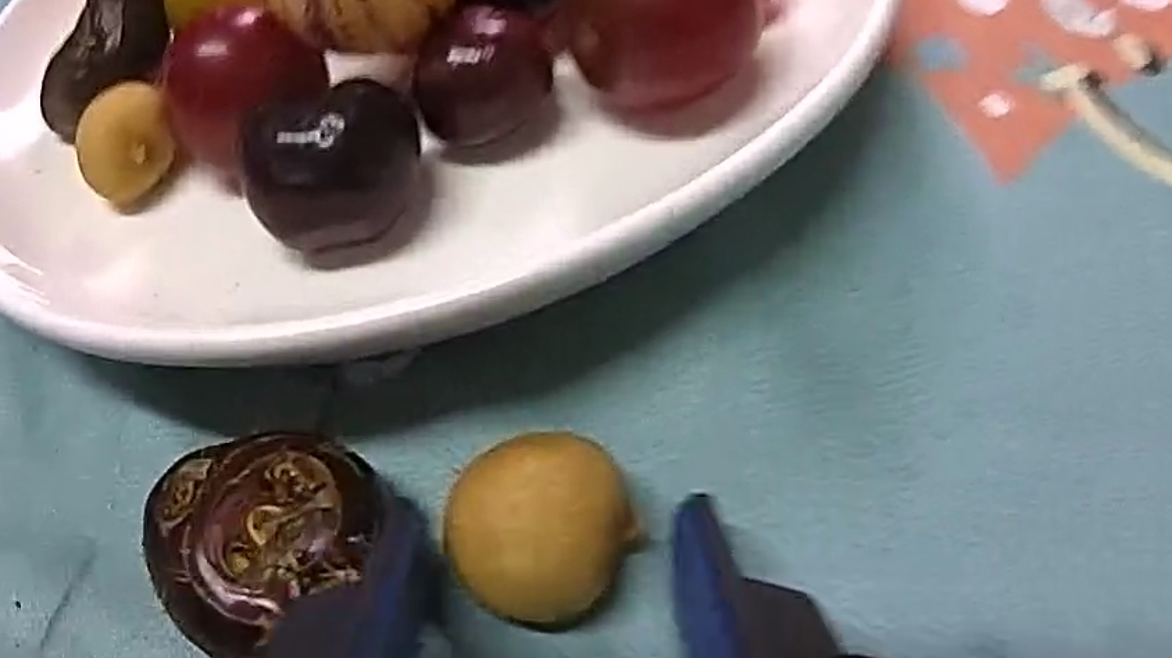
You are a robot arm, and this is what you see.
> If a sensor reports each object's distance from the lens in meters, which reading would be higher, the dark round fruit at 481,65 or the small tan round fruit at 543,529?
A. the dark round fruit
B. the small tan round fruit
A
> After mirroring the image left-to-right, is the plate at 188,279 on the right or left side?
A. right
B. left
A
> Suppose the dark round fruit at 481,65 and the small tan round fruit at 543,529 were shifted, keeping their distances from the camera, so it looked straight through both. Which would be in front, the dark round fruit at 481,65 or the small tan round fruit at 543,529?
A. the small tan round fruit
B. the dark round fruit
A
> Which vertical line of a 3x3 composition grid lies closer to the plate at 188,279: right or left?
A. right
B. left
B
